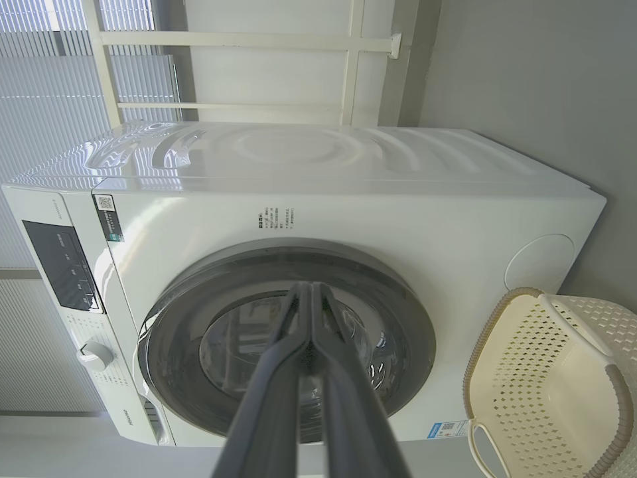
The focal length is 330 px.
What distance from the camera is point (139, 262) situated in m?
0.43

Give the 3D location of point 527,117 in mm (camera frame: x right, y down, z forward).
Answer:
(384, -223, 609)

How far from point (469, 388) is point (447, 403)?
5.04 inches

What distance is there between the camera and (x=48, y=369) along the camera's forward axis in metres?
1.55

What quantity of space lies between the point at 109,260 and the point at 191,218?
0.14 meters

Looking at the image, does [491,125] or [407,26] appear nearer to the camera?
[491,125]

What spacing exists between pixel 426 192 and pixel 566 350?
372 millimetres

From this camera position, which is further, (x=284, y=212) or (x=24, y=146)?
(x=24, y=146)

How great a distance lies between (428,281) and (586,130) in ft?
1.04

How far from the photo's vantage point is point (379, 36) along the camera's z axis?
102.0 centimetres

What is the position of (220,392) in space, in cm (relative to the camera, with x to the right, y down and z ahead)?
(-17.3, 27.1, 56.4)

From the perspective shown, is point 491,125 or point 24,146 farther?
point 24,146

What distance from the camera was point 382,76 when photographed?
111.1 centimetres

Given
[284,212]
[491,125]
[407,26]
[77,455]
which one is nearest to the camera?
[284,212]

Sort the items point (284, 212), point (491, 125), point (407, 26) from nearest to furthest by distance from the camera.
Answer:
point (284, 212), point (491, 125), point (407, 26)

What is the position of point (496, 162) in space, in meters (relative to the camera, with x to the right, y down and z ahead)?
(0.279, -0.119, 0.521)

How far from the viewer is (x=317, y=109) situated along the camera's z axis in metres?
1.12

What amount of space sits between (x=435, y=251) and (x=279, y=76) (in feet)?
2.83

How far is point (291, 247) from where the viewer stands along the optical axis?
399mm

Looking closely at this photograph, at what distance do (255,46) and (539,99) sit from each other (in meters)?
0.78

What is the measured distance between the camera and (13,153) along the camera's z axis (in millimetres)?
1085

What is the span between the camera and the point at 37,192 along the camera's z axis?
0.37m

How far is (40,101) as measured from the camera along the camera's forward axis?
102.4 centimetres
